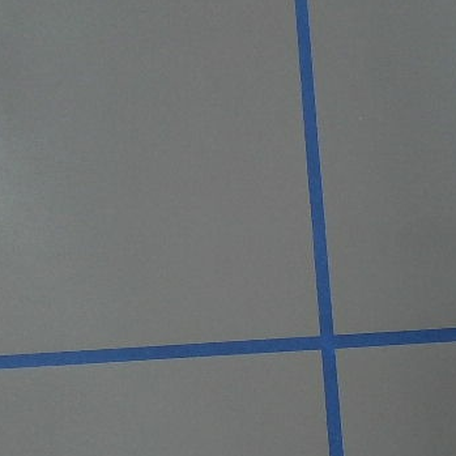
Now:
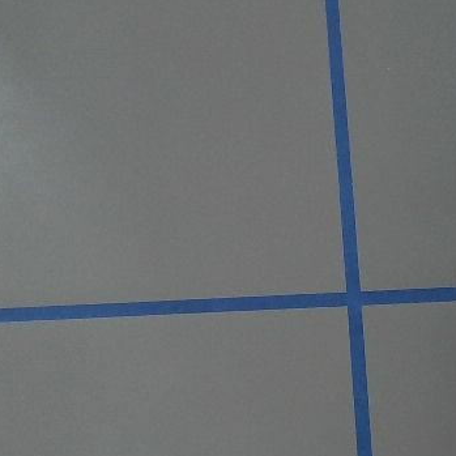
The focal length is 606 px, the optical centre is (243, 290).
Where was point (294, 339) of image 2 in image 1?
[271, 381]
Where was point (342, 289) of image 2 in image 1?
[317, 333]
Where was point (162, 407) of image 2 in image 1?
[146, 448]
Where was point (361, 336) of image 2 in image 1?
[335, 378]
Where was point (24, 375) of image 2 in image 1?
[13, 419]
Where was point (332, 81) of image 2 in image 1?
[305, 133]
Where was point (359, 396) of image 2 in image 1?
[334, 436]
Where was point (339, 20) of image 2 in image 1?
[311, 73]
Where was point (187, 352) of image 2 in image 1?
[169, 395]
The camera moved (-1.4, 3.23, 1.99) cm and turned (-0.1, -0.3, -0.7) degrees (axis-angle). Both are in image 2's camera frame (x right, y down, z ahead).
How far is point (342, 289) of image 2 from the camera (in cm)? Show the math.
Match in image 1: (317, 333)
Lens distortion: small
Corrected for the turn = (317, 333) rotated by (0.1, 0.3, 0.7) degrees = (320, 333)
Parallax in y = 333 - 289 = 44 px
Pixels from centre = 333 - 290 = 43 px
Depth = (focal length · move down - pixels from centre · move ahead) / parallax = (606 · 3.23 - 43 · 1.99) / 44 = (1957.38 - 85.57) / 44 = 1871.81 / 44 = 42.5 cm
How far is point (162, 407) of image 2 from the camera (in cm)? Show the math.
Match in image 1: (146, 448)
Lens distortion: small
Corrected for the turn = (146, 448) rotated by (0.1, 0.3, 0.7) degrees = (147, 446)
Parallax in y = 446 - 407 = 39 px
Pixels from centre = 446 - 290 = 156 px
Depth = (focal length · move down - pixels from centre · move ahead) / parallax = (606 · 3.23 - 156 · 1.99) / 39 = (1957.38 - 310.44) / 39 = 1646.94 / 39 = 42.2 cm
